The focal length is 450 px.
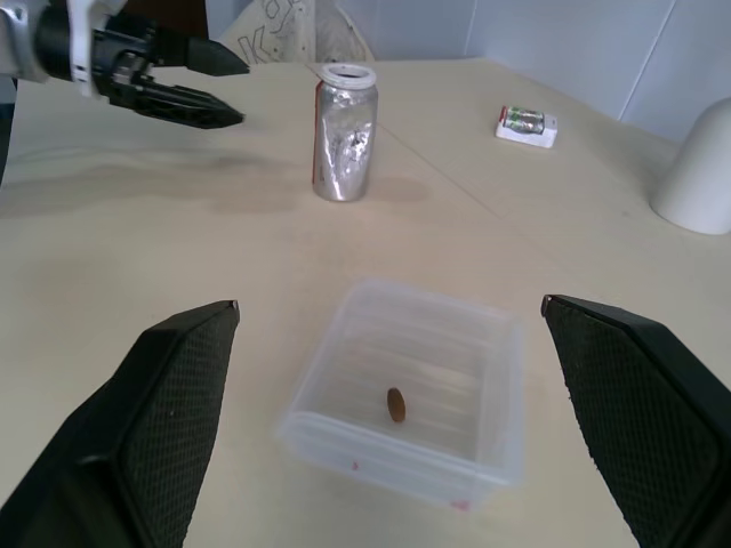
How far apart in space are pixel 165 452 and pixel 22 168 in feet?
1.523

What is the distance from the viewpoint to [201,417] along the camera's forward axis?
79mm

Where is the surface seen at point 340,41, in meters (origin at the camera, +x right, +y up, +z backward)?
(-0.053, 0.673, -1.308)

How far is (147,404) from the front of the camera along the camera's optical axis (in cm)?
6.1

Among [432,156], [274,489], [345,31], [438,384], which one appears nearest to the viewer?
[274,489]

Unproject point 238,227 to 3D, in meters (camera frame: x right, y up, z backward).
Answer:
(-0.102, 0.038, -0.381)

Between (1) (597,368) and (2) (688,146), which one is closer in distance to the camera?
(1) (597,368)

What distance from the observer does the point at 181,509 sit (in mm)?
70

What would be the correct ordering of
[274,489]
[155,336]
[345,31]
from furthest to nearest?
[345,31]
[274,489]
[155,336]

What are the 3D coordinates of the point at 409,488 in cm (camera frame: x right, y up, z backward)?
(2.4, -10.3, -21.5)

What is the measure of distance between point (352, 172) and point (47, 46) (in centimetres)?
24.7

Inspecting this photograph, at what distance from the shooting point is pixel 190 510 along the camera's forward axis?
73mm

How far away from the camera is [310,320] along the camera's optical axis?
303 millimetres

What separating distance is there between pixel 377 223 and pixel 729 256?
0.339 metres

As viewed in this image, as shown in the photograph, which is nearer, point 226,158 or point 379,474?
point 379,474

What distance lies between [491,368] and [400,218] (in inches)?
7.18

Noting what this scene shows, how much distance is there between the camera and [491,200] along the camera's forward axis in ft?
1.544

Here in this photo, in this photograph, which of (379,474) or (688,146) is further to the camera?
(688,146)

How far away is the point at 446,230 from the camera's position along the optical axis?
0.417 meters

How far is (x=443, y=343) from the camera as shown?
0.299m

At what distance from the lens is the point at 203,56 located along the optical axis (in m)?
0.374

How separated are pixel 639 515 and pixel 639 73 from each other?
0.830m

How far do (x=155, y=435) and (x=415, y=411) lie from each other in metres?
0.207
